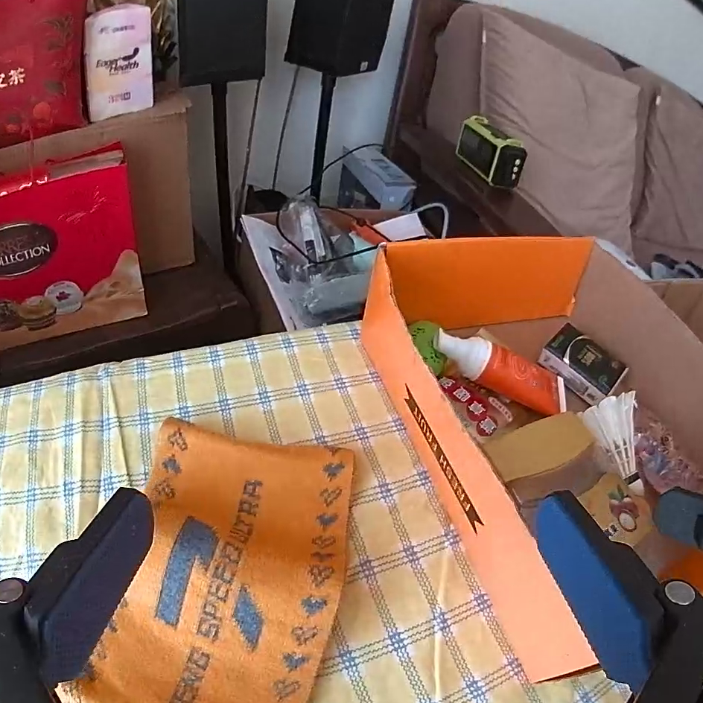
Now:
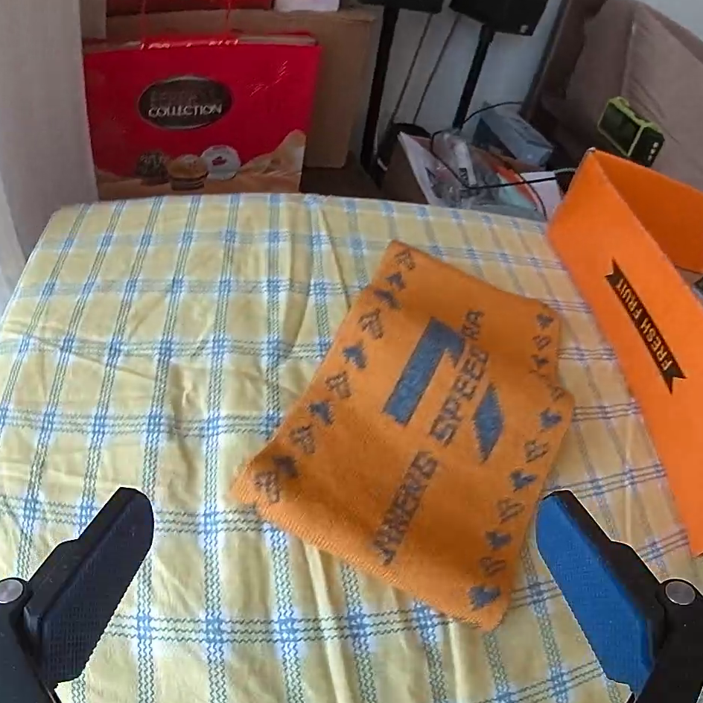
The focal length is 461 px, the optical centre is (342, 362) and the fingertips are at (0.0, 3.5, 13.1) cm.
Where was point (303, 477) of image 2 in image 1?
[98, 681]
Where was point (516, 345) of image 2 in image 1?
[297, 511]
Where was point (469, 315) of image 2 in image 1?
[247, 487]
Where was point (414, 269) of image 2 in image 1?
[187, 449]
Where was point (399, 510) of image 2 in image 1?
[179, 701]
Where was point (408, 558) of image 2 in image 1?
out of view
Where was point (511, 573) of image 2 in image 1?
out of view
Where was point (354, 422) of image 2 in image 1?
[134, 628]
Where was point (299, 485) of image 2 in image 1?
[95, 689]
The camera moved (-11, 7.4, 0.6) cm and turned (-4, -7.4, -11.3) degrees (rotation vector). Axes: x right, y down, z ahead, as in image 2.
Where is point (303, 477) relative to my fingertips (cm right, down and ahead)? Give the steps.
Same point in image 1: (98, 681)
Lens distortion: too large to triangulate
Estimated depth ≈ 18.2 cm
Right of the camera ≈ -1.6 cm
Down from the camera ≈ 4.7 cm
From the fingertips = (right, down, depth) - fingertips = (-1.6, 4.7, 18.2) - (0.0, 3.5, 13.1) = (-1.6, 1.2, 5.1) cm
If I closed now, would that point be between the fingertips? no
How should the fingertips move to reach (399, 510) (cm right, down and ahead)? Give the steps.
Same point in image 1: (179, 701)
Lens distortion: too large to triangulate
Estimated depth ≈ 18.2 cm
Right of the camera ≈ 2.3 cm
Down from the camera ≈ 6.1 cm
From the fingertips = (right, down, depth) - fingertips = (2.3, 6.1, 18.2) - (0.0, 3.5, 13.1) = (2.3, 2.6, 5.1) cm
If I closed now, would that point be between the fingertips? no
